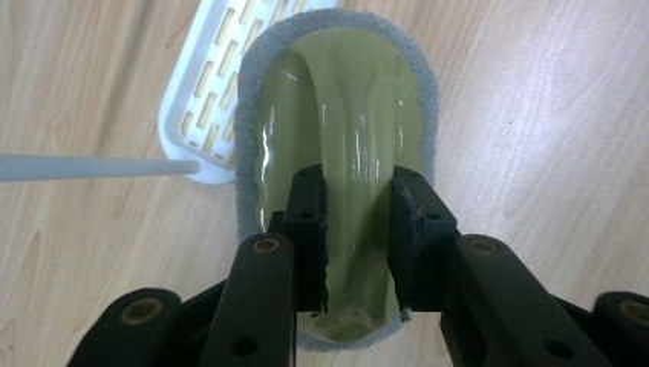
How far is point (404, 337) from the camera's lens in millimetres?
194

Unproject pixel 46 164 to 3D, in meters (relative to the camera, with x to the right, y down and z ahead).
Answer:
(-0.084, -0.006, 0.100)

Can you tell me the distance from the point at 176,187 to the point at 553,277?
8.97 inches

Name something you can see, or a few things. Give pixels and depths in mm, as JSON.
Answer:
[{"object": "olive-green scrubber", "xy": [345, 84], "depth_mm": 97}, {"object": "white slotted tray", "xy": [199, 92], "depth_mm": 194}]

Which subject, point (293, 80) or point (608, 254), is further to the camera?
point (608, 254)

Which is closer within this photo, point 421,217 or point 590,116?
point 421,217

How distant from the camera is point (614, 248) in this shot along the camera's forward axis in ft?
0.565

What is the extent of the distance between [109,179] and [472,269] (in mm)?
237

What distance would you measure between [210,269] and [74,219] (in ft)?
0.351

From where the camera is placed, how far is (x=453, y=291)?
2.88 inches

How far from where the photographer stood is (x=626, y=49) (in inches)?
6.53

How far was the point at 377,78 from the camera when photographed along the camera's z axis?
0.098 meters

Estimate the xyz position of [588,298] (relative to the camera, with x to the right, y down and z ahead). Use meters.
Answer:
(0.141, 0.062, 0.176)

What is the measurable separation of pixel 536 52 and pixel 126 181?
0.845 ft

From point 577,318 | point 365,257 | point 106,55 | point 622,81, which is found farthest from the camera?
point 106,55

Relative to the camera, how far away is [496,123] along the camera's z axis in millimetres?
178

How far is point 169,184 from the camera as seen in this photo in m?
0.216

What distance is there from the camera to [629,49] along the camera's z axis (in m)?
0.166
